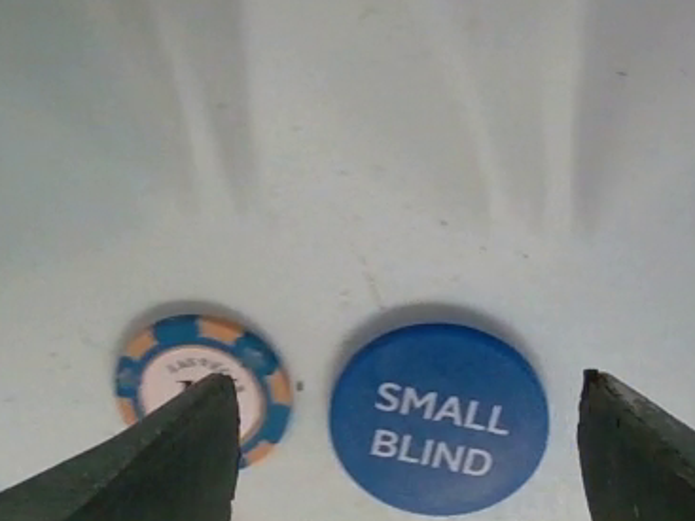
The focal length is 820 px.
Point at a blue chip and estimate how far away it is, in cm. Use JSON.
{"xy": [440, 404], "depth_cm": 17.8}
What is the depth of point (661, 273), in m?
0.165
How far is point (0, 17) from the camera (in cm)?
15.1
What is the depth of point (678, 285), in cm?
16.6
